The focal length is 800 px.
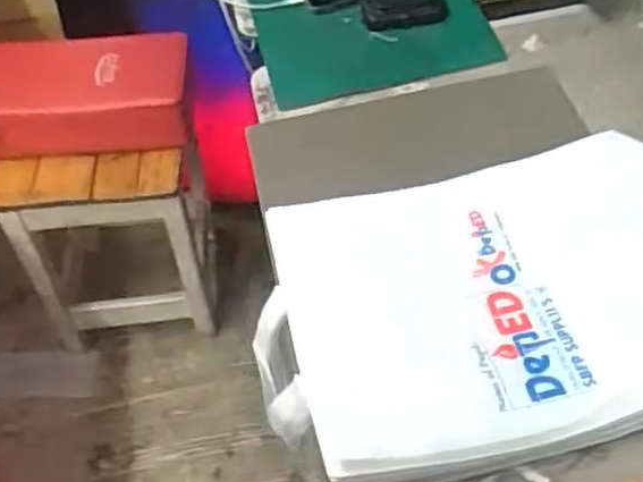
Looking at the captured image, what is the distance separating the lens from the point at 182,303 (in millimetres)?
1562

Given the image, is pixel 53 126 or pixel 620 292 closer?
pixel 620 292

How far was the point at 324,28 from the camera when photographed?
1069 mm

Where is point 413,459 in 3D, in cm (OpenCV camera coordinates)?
(7.3, 17.4, 63.8)

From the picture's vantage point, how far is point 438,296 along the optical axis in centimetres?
75.7

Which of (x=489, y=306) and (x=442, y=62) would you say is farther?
(x=442, y=62)

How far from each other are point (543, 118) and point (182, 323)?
0.93 m

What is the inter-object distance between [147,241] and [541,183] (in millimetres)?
1203

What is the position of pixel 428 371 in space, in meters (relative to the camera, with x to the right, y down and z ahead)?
(0.094, 0.115, 0.705)

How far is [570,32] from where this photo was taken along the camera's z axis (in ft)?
3.33

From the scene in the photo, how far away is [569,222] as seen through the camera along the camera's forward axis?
2.575 ft

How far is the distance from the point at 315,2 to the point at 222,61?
409mm

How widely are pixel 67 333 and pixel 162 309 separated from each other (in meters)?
0.24

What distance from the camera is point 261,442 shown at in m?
1.49

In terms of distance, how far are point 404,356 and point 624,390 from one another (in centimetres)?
18.7

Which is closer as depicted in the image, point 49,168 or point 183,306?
point 49,168

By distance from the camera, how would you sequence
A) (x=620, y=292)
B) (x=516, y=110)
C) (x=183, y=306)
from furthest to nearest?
(x=183, y=306)
(x=516, y=110)
(x=620, y=292)

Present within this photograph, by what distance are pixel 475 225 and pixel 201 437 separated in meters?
0.89

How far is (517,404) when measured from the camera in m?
0.68

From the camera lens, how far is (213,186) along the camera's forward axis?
1743 millimetres

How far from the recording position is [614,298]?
73.0 cm

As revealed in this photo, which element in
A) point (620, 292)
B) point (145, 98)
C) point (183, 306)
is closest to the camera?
point (620, 292)

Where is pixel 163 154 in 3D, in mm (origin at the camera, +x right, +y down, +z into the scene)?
(-272, -149, 1380)
